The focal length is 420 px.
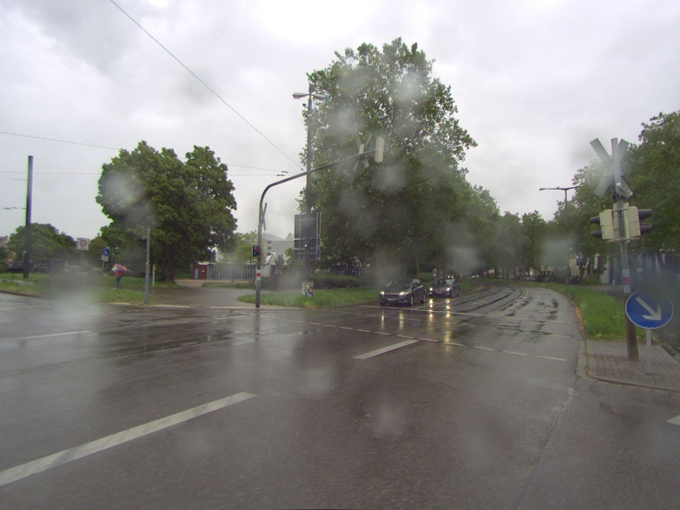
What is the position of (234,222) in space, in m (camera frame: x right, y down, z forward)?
(-10.52, -3.15, 41.47)

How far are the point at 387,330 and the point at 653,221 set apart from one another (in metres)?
37.7

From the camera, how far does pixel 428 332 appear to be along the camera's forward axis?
36.1 feet

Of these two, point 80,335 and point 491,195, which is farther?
point 491,195

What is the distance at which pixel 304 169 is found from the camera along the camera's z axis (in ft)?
54.2

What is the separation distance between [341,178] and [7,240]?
6423 cm

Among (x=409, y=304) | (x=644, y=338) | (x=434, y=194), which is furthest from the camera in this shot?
(x=434, y=194)

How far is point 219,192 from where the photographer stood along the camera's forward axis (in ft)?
139

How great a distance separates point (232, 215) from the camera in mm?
40894

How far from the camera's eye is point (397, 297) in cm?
2203

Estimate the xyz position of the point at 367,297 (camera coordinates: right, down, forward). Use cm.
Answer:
(162, 244, 2495)

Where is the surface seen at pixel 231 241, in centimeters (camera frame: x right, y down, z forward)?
(-1076, -131, 4101)

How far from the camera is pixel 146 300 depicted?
18204 mm

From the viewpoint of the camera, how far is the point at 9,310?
1430 cm

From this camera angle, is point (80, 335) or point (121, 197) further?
point (121, 197)

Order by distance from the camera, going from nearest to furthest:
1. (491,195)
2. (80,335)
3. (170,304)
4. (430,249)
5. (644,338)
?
(644,338) < (170,304) < (80,335) < (430,249) < (491,195)

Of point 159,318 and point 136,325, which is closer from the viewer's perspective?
point 136,325

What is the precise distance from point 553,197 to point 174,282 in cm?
5290

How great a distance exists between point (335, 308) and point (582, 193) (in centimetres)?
3923

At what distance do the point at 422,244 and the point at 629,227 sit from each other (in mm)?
40200

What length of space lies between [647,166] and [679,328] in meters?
34.3

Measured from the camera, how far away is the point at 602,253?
23.3 ft

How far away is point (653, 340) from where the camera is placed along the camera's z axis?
1054cm
